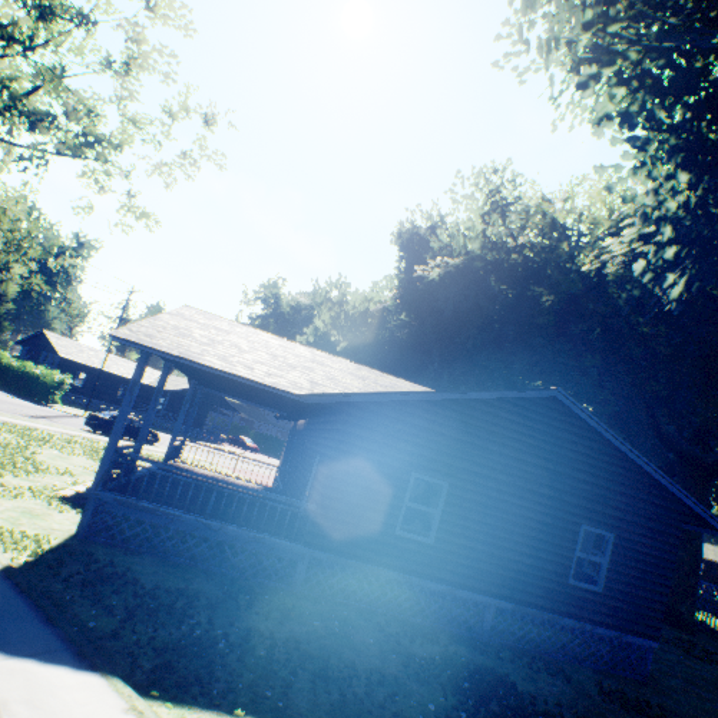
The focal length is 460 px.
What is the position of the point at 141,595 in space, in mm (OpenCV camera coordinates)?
(-3887, 4245, 7767)

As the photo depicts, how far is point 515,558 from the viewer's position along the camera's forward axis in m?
11.7

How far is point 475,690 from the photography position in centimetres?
798

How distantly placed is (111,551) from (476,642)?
8762 millimetres

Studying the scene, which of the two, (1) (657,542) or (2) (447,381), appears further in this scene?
(2) (447,381)

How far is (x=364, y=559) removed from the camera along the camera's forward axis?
35.7 ft

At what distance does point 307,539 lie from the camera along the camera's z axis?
10.7 meters

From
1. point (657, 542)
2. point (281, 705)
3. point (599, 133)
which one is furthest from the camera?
point (599, 133)

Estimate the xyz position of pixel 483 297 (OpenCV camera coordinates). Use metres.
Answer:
(6.61, -3.12, 24.93)

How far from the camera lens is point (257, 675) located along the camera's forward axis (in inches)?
247

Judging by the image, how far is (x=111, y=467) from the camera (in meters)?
10.1

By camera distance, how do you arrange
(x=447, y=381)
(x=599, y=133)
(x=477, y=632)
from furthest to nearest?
(x=447, y=381)
(x=599, y=133)
(x=477, y=632)

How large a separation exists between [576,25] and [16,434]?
24.3 meters

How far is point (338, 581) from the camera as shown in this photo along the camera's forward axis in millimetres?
12563

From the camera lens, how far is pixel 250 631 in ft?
25.3

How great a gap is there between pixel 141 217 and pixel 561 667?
76.7ft

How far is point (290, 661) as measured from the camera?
7074 mm

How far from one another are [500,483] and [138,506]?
8.90 meters

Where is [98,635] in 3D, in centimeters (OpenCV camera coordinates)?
(-372, 396, 615)

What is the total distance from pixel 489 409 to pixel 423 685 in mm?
6697

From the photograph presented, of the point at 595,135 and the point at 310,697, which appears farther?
the point at 595,135

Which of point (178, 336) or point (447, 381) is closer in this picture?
point (178, 336)

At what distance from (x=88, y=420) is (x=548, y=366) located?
2830 cm
